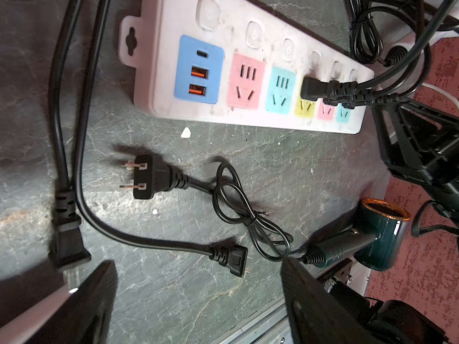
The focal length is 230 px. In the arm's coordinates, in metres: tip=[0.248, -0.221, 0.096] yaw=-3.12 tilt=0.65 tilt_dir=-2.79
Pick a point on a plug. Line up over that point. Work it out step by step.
Plug: at (157, 176)
Spot straight below the gripper: (137, 198)
Gap right in the picture: about 0.015 m
Gap up in the picture: about 0.013 m
Picture right, in the arm's axes = (cos(yaw), sin(yaw)) = (cos(-3.12), sin(-3.12)) = (-1.000, -0.022)
Picture up, in the arm's axes = (-sin(yaw), cos(yaw)) = (0.022, -1.000)
Move = gap right * picture right + gap up * picture up = 0.015 * (-1.000, -0.022) + 0.013 * (0.022, -1.000) = (-0.015, -0.013) m
New position = tip + move = (0.248, -0.221) + (-0.015, -0.013) = (0.233, -0.234) m
Length of the move = sqrt((-0.015)^2 + (-0.013)^2) = 0.01985 m
Already lined up (within 0.02 m)? 0.01985 < 0.02, so yes
